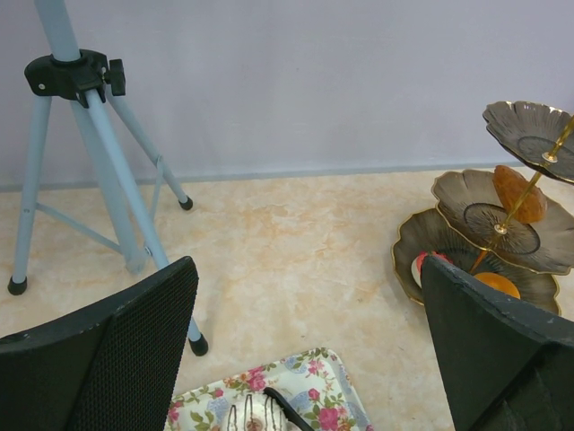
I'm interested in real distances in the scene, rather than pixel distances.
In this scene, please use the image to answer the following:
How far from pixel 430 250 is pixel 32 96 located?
0.622m

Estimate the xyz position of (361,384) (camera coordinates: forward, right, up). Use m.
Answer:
(0.462, 0.091, -0.204)

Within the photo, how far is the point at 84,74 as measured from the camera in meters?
0.312

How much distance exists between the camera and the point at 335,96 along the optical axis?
64.6cm

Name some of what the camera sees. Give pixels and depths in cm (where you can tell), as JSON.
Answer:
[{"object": "orange pastry", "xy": [515, 191], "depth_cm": 50.7}, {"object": "blue tripod", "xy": [102, 153]}]

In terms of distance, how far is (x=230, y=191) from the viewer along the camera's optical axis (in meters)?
0.672

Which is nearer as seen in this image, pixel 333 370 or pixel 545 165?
pixel 545 165

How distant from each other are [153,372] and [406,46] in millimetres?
625

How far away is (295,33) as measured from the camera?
563 mm

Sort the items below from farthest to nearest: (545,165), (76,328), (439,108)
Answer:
(439,108) → (545,165) → (76,328)

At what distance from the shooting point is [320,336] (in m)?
0.501

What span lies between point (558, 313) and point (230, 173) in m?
0.561

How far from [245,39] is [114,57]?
0.597 ft

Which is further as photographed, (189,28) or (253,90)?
(253,90)

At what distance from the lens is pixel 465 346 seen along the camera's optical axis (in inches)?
4.11

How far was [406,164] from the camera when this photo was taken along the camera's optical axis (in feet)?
2.539

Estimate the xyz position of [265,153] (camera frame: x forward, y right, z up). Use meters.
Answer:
(0.704, -0.037, 0.112)

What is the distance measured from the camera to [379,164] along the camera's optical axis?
762mm
